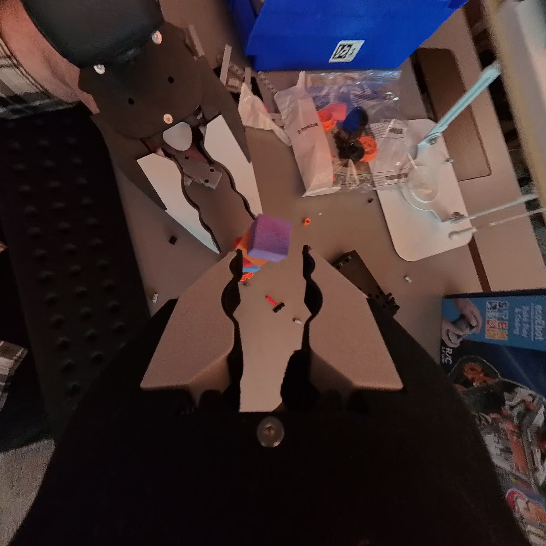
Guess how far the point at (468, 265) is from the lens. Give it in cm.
About 38.8 centimeters.
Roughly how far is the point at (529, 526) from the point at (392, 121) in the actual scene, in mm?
About 470 millimeters.
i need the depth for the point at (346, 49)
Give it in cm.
About 32.6 centimeters.
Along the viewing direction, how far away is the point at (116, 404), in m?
About 0.057 meters.
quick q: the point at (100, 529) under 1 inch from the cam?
Nope.
